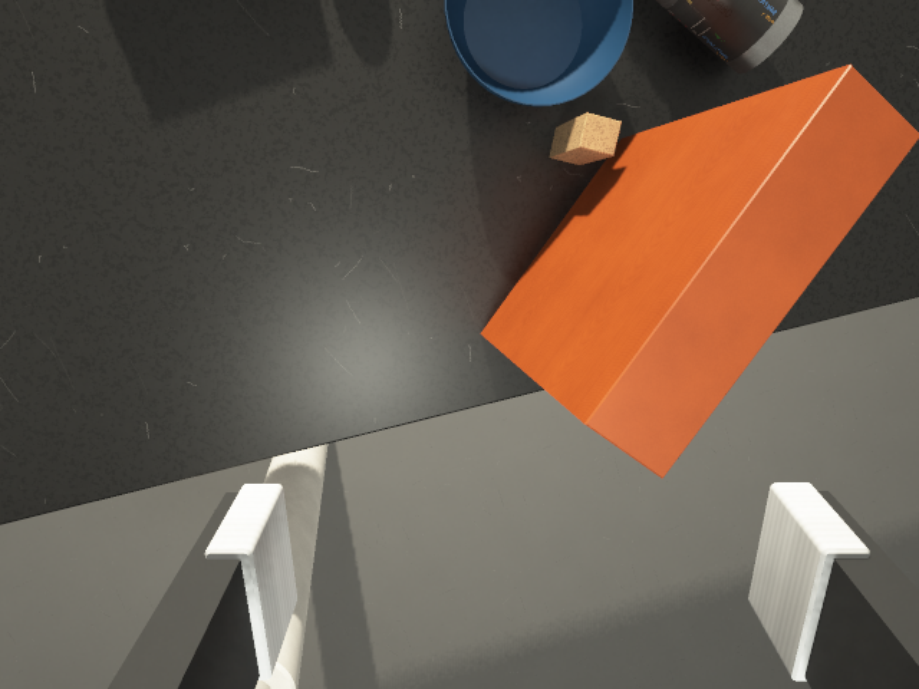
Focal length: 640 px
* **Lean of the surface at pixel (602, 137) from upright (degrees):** 90°
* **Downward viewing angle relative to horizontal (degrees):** 76°
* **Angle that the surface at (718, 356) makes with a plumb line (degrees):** 90°
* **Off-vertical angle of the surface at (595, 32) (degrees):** 32°
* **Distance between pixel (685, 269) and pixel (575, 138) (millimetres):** 203 mm
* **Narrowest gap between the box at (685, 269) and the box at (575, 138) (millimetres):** 16 mm
